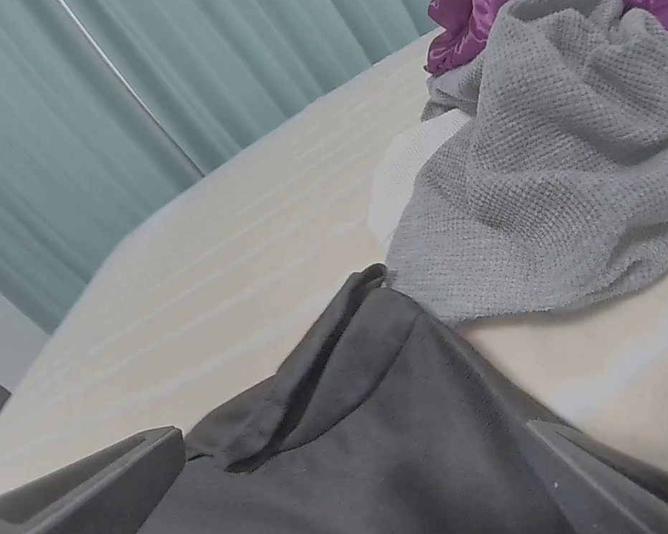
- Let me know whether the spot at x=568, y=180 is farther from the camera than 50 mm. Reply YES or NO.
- YES.
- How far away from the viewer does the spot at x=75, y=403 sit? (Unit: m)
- 0.421 m.
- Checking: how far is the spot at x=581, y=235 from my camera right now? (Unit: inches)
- 4.9 in.
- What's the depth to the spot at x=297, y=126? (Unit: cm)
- 82.5 cm.
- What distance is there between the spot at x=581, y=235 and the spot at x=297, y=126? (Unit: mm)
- 789 mm.
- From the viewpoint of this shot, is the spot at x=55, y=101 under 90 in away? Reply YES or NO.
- YES.
